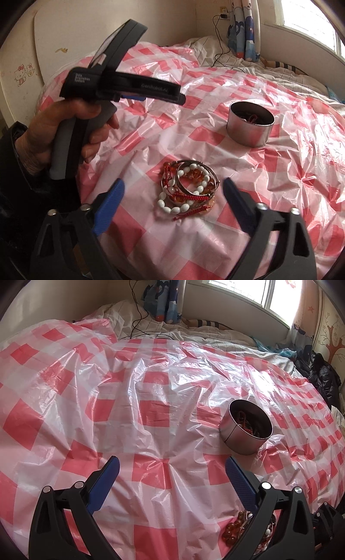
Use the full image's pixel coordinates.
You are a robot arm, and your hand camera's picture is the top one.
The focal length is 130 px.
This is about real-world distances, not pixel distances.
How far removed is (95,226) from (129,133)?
0.717 ft

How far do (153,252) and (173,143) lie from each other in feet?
0.56

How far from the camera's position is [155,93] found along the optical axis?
12.7 centimetres

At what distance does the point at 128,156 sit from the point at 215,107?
24.1cm

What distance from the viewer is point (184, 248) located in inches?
4.20

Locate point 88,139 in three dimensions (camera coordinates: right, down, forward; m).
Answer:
(-0.102, -0.007, 0.137)

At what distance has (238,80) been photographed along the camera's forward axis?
0.49m

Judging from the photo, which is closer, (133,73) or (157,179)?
(133,73)

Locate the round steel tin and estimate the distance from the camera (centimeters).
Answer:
(249,123), 19.5 centimeters

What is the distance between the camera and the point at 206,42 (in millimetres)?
698

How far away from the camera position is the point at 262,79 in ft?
1.65

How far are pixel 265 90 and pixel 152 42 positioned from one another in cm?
76.6

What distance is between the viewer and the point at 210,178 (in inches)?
6.51

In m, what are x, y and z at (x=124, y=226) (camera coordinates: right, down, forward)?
(-0.058, 0.097, 0.127)

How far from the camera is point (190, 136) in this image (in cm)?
24.4

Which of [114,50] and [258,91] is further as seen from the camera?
[258,91]

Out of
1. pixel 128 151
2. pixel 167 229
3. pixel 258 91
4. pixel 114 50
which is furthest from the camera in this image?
pixel 258 91

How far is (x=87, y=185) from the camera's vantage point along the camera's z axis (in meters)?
0.17
